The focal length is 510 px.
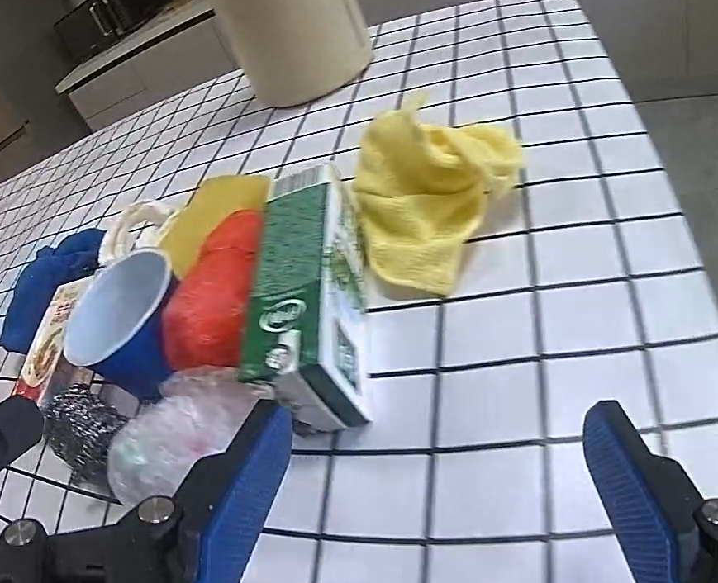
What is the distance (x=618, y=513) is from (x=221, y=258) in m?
0.218

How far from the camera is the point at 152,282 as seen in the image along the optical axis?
0.981 feet

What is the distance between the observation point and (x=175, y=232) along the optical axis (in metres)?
0.342

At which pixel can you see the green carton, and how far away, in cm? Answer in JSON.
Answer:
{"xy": [306, 300], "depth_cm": 20.4}

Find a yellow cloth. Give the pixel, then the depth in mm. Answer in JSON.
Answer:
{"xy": [430, 192], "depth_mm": 261}

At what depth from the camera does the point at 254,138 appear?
448 mm

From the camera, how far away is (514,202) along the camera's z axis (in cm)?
26.7

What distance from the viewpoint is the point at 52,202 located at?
0.592m

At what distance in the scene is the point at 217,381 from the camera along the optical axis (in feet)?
0.694

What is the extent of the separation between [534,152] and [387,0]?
57.22 inches

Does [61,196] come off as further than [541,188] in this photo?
Yes

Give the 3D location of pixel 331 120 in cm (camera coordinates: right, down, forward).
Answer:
(-2.6, -14.4, 41.2)

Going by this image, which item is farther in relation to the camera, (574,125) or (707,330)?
(574,125)

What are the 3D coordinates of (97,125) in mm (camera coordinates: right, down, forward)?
(-1243, -747, 2051)

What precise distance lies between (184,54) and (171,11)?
0.856 feet

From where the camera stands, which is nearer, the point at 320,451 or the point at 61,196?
the point at 320,451

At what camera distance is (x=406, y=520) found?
18.1cm

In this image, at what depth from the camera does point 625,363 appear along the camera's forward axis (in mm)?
185

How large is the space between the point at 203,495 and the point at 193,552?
0.014m
